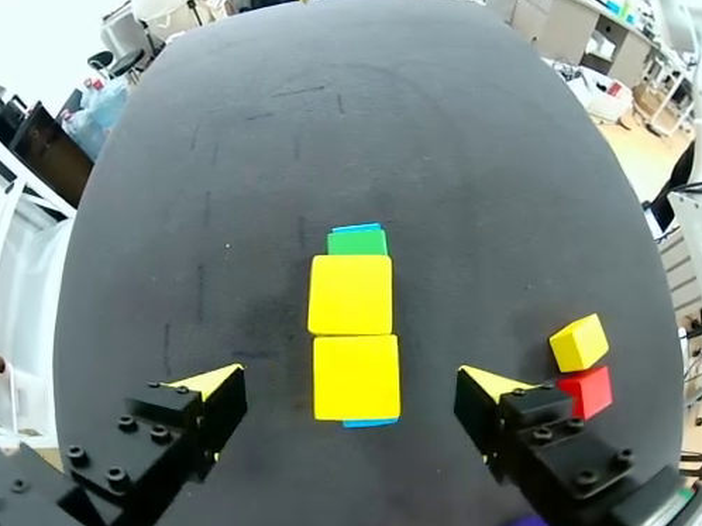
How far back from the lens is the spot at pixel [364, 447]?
16.6 cm

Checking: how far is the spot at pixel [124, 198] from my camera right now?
25.2 cm

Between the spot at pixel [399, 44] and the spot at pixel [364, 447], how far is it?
45.3 cm

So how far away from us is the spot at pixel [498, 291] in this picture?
19.9 cm

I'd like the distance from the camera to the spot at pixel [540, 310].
19.1 cm

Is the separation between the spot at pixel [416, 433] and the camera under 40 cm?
Yes

